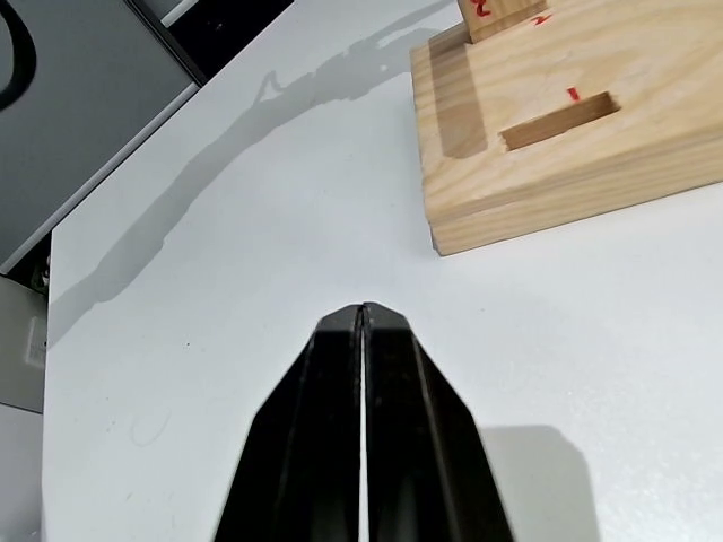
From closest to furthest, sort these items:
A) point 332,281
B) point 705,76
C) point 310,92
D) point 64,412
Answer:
point 705,76 < point 332,281 < point 64,412 < point 310,92

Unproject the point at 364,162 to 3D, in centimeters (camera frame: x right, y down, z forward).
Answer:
(0.2, -8.6, 22.9)

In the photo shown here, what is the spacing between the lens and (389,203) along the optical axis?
199 mm

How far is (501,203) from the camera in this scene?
0.451ft

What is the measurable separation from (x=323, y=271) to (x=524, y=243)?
0.104 metres

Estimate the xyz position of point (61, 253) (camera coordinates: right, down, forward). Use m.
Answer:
(-0.364, -0.045, 0.414)

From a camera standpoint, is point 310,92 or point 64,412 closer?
point 64,412

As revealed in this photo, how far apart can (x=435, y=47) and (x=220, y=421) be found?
0.794ft

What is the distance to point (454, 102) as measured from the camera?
17.1cm

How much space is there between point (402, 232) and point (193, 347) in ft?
0.483

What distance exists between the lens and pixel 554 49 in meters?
0.158

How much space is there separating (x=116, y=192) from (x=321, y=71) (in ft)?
0.987

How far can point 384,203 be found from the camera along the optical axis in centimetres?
20.0

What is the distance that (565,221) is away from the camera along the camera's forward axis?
141 millimetres

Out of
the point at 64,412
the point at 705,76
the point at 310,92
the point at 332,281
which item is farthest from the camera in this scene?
the point at 310,92

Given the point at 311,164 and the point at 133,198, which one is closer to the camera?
the point at 311,164

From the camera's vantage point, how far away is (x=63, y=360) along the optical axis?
0.914ft

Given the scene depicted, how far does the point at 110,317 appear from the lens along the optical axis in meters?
0.281

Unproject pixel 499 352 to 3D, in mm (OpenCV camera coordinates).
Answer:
(52, 24, 130)

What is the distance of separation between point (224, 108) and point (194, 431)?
0.382 metres

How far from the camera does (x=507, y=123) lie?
0.147m

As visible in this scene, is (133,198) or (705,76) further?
(133,198)

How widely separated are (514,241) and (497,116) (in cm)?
5.6
